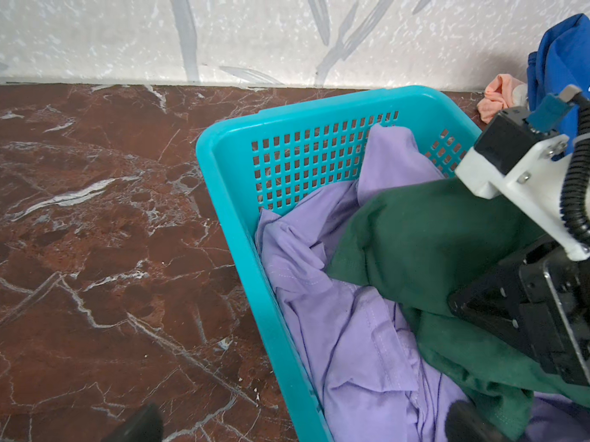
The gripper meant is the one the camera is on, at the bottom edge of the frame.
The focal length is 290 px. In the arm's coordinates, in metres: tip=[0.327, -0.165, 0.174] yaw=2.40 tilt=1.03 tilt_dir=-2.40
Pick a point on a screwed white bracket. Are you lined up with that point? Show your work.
Screwed white bracket: pixel (517, 177)
Going straight down, the gripper lands at: (272, 438)
Gap right in the picture ≈ 0.125 m
Gap up in the picture ≈ 0.116 m
Picture right, in the arm's axes = (cos(yaw), sin(yaw)) = (cos(2.40), sin(2.40)) = (-0.737, 0.675)
Picture up, in the arm's axes = (-sin(yaw), cos(yaw)) = (-0.675, -0.737)
Move = gap right * picture right + gap up * picture up = 0.125 * (-0.737, 0.675) + 0.116 * (-0.675, -0.737) = (-0.170, -0.001) m
Target = tip + move = (0.327, -0.165) + (-0.170, -0.001) = (0.157, -0.166) m
Length of the move = sqrt((-0.170)^2 + (-0.001)^2) = 0.170 m
Lined up (within 0.02 m)? 0.170 >= 0.02, so no
